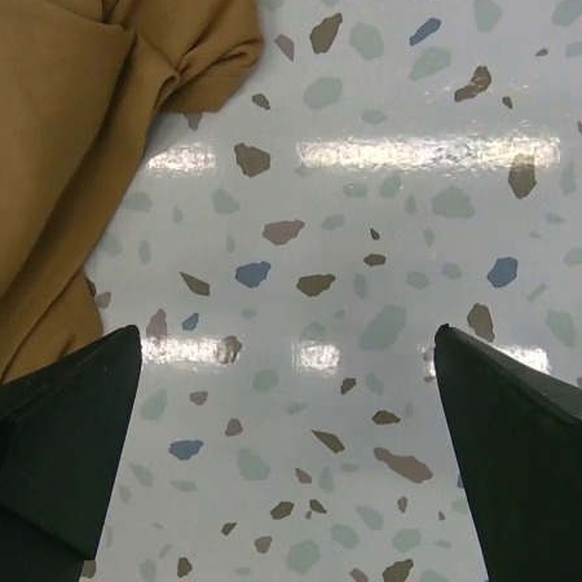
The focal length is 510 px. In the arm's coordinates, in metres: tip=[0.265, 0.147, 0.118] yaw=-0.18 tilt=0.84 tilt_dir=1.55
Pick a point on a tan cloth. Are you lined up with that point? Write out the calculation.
Tan cloth: at (35, 67)
Spot straight below the gripper: (325, 305)
Gap right in the picture ≈ -0.109 m
Gap up in the picture ≈ 0.099 m
Picture right, in the arm's axes = (cos(yaw), sin(yaw)) = (cos(-0.18), sin(-0.18)) = (0.984, -0.179)
Picture up, in the arm's axes = (-sin(yaw), cos(yaw)) = (0.179, 0.984)
Move = gap right · picture right + gap up · picture up = -0.109 · (0.984, -0.179) + 0.099 · (0.179, 0.984) = (-0.090, 0.117) m
New position = tip + move = (0.265, 0.147) + (-0.090, 0.117) = (0.175, 0.264) m
Distance to move = √((-0.090)² + 0.117²) = 0.148 m
Lined up (within 0.02 m)? 0.148 ≥ 0.02, so no
